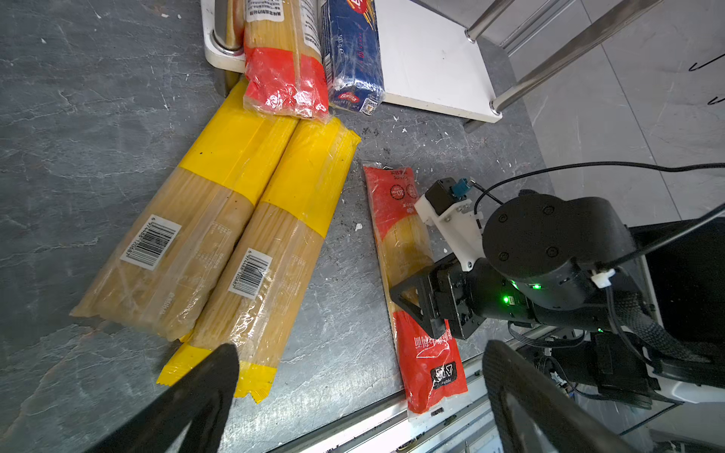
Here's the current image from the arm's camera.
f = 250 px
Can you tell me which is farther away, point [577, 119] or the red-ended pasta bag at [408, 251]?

That's point [577, 119].

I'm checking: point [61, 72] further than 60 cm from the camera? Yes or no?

no

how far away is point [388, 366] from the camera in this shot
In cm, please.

Somewhere near 30.5 cm.

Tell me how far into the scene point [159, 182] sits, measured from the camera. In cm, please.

24.2 cm from the camera.

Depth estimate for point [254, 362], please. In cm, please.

The camera is 22.2 cm from point [254, 362].

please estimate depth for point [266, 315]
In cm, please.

The depth is 23.2 cm.

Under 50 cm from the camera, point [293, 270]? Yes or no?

yes

